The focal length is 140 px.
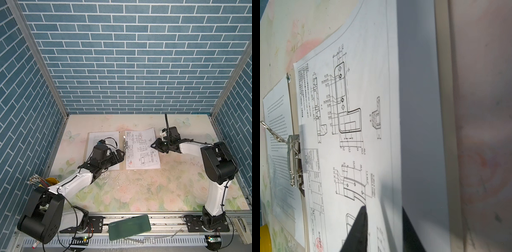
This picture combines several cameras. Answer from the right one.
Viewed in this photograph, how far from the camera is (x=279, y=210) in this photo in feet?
1.095

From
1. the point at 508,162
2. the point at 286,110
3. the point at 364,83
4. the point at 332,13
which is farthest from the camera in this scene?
the point at 286,110

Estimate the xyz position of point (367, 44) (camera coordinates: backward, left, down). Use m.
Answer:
(-0.123, 0.016, -0.065)

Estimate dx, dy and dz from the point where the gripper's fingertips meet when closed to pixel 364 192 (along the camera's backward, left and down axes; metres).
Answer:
(-0.041, 0.015, 0.006)

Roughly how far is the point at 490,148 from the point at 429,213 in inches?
2.24

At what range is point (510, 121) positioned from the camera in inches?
2.97

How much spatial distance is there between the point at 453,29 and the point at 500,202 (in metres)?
0.096

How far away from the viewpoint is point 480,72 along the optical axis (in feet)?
0.270

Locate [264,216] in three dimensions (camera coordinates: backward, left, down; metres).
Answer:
(-0.475, 0.443, 0.306)

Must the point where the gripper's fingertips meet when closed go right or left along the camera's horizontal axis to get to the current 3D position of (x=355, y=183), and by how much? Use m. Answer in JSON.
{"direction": "left", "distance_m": 0.025}

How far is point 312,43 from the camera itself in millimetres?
195

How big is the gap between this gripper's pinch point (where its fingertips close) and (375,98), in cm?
7.8

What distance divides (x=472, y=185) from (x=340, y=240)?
0.541ft

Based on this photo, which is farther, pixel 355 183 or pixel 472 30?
pixel 355 183

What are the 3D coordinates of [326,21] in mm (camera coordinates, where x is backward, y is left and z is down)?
(-173, 73, -119)

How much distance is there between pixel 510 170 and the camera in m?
0.076

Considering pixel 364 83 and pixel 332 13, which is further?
pixel 332 13

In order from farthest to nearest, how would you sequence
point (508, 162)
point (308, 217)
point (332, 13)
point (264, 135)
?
point (264, 135)
point (308, 217)
point (332, 13)
point (508, 162)

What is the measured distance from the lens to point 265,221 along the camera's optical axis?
46.7 centimetres

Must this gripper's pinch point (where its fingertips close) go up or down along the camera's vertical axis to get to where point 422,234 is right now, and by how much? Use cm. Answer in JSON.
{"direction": "down", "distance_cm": 2.2}

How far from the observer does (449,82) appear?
0.091 m

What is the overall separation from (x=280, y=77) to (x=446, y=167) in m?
0.347

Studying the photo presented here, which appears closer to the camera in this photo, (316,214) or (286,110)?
(316,214)

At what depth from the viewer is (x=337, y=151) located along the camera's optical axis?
160 millimetres

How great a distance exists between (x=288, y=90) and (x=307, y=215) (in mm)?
211

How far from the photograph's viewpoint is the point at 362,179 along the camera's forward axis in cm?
13.3
